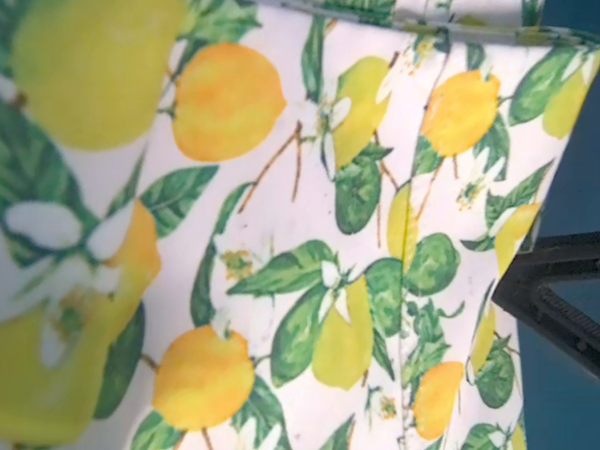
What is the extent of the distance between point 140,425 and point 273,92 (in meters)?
0.063

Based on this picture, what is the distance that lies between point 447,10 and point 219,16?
0.073 m

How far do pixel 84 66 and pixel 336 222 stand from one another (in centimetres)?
7.2

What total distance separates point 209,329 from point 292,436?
0.040 m

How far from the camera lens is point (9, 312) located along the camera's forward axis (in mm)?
71

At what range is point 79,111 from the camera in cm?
6.9

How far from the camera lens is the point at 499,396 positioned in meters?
0.198

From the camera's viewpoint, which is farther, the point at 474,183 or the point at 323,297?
the point at 474,183

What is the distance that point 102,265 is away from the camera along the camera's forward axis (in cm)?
7.9

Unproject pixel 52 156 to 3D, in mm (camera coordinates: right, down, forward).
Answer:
(-32, -8, 68)

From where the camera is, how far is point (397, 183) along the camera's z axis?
138 millimetres

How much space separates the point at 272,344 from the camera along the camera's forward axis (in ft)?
0.402

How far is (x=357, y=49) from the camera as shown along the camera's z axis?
11.1 centimetres

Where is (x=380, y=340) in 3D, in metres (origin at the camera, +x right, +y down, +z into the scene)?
(0.021, 0.028, 0.150)

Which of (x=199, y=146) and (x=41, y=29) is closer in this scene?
(x=41, y=29)

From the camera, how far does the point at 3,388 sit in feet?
0.241

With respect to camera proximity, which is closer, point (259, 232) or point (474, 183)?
point (259, 232)

